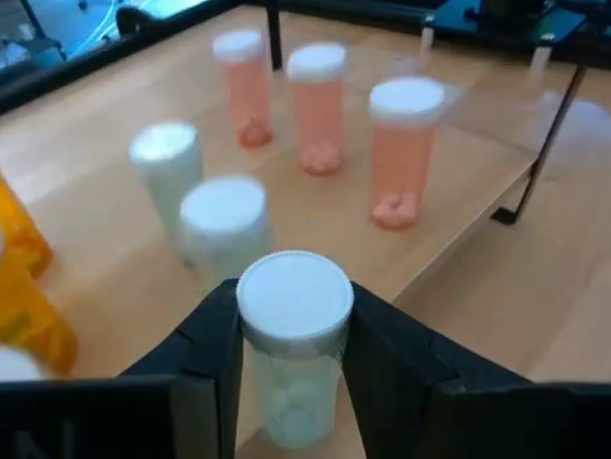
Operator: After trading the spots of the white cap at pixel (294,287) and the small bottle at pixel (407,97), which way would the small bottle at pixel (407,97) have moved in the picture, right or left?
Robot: left
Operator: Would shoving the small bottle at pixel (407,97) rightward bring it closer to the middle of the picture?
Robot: no
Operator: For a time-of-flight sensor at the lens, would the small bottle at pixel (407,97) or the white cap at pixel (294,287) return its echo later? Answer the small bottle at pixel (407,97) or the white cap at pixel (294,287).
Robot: the small bottle
